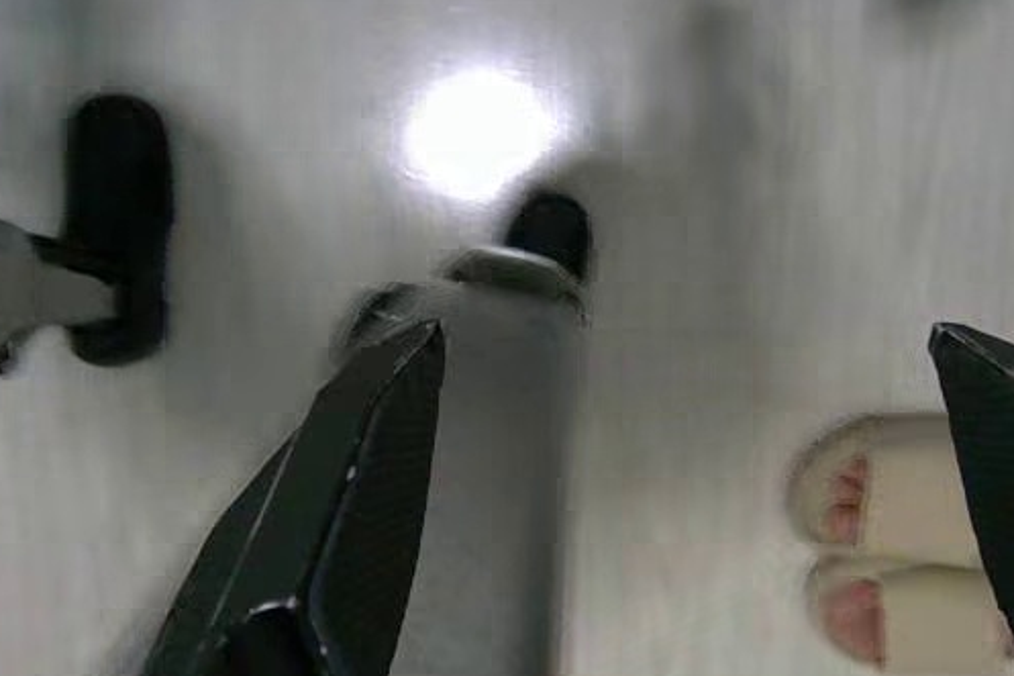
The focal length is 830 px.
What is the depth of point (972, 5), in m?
0.586
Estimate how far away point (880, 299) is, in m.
0.622
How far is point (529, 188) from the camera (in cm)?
59.1
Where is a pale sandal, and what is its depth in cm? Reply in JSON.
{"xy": [915, 519], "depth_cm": 59.1}
